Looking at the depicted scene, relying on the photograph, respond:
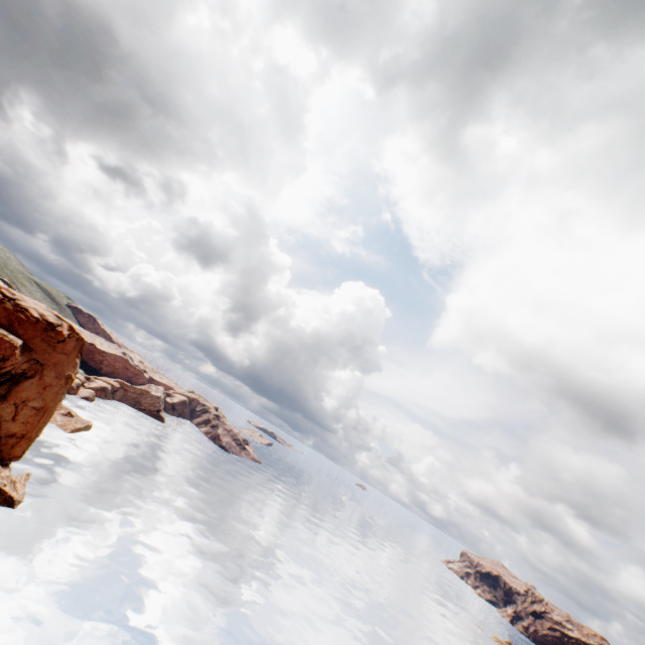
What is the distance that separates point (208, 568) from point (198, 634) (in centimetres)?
1312

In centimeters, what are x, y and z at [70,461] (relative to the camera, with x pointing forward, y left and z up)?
(5438, 4257, -2336)

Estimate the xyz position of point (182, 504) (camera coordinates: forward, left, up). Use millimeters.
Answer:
(63250, 27375, -35677)

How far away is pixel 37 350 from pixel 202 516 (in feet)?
137

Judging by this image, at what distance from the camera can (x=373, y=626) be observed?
60.4 m

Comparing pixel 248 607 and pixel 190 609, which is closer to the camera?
pixel 190 609

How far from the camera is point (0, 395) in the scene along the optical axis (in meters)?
41.8

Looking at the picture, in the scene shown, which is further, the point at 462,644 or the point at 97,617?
the point at 462,644

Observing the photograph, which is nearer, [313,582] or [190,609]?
[190,609]

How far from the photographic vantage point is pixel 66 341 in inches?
1941

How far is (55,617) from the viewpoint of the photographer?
1111 inches

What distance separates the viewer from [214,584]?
45.2 m

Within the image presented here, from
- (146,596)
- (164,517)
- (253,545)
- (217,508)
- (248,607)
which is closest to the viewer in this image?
(146,596)

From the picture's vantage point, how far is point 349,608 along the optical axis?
61.8m

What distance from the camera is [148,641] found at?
102 feet

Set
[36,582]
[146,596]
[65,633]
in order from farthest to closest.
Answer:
[146,596] > [36,582] > [65,633]

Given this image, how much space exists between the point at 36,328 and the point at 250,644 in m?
49.0

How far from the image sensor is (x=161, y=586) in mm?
39062

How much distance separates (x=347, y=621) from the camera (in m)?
56.6

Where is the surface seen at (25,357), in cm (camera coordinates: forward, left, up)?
(4281, 3940, -462)

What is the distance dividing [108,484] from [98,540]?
1633 centimetres

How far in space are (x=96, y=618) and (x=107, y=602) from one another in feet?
7.93

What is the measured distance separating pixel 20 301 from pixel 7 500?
83.0 ft
